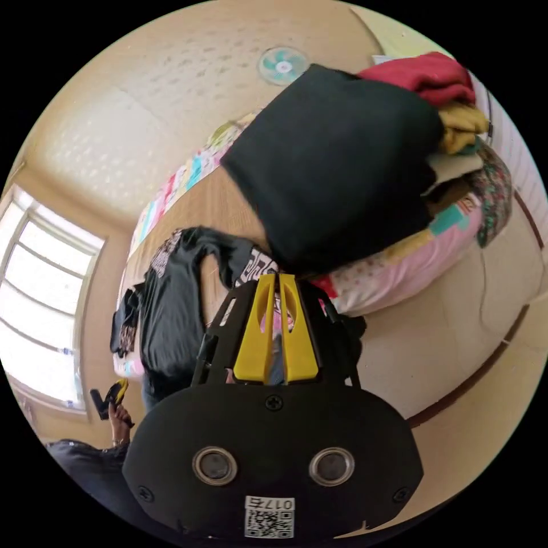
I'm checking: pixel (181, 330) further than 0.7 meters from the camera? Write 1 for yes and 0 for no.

0

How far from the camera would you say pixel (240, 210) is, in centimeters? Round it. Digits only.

44

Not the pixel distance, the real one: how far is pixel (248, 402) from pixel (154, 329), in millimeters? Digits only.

590

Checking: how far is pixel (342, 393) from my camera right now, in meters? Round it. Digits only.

0.05

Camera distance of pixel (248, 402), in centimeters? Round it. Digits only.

4

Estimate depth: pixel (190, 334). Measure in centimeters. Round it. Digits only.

36

